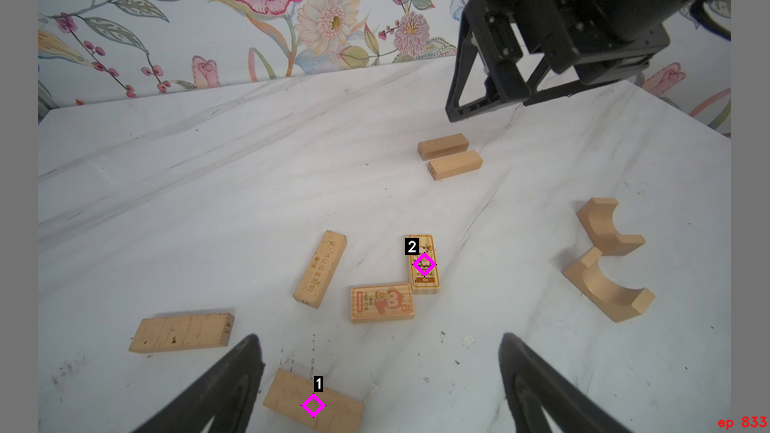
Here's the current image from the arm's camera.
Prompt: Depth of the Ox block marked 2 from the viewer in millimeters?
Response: 258

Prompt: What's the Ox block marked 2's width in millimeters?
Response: 28

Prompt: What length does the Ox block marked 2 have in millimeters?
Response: 57

